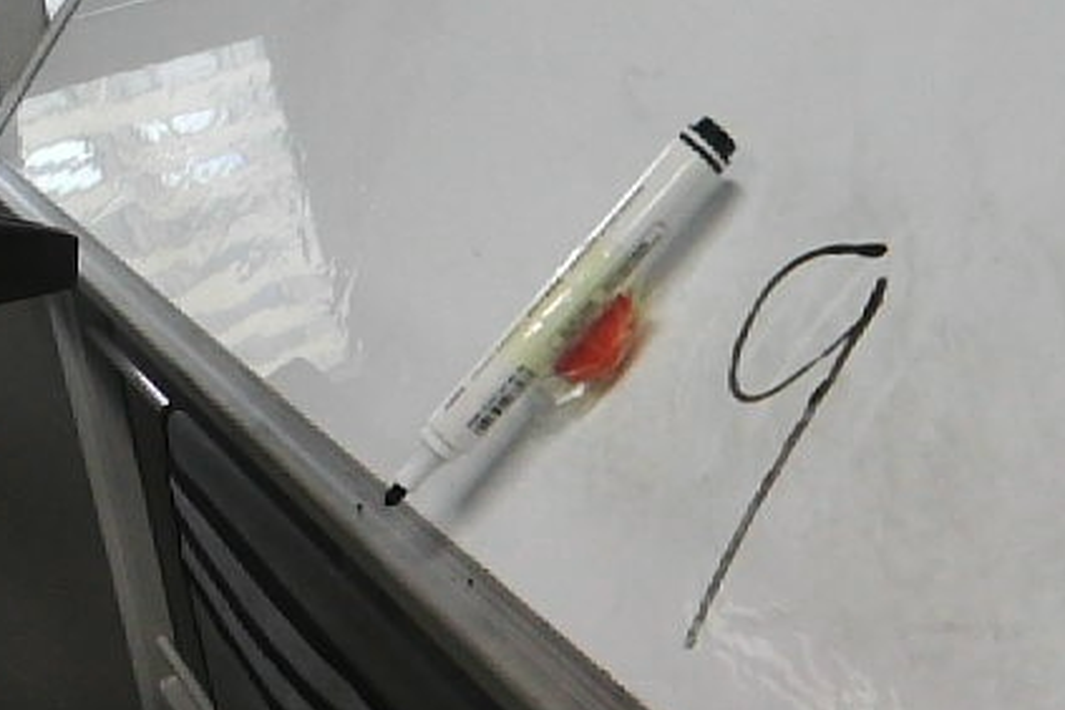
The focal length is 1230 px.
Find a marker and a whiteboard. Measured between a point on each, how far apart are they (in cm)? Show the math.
Marker: pixel (592, 288), depth ≈ 33.5 cm
Whiteboard: pixel (1056, 645), depth ≈ 24.4 cm
Offset across the image ≈ 12.8 cm
Depth offset = 33.5 - 24.4 = 9.1 cm
Total distance = sqrt(offset across the image^2 + depth offset^2) = sqrt(12.8^2 + 9.1^2) = 15.7 cm
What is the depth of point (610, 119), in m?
0.388
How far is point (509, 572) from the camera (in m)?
0.345
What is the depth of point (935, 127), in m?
0.309
